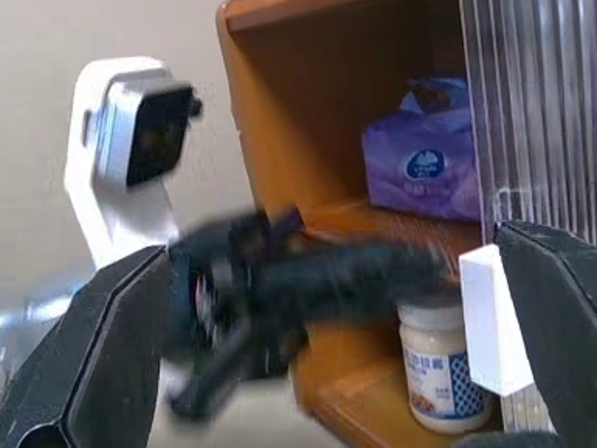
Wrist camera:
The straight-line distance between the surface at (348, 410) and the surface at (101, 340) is 16.1 in.
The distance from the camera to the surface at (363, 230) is 15.8 in.
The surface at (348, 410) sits 18.2 in from the camera.
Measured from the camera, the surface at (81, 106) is 8.1 in away.
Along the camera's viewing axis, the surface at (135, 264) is 3.8 in out.
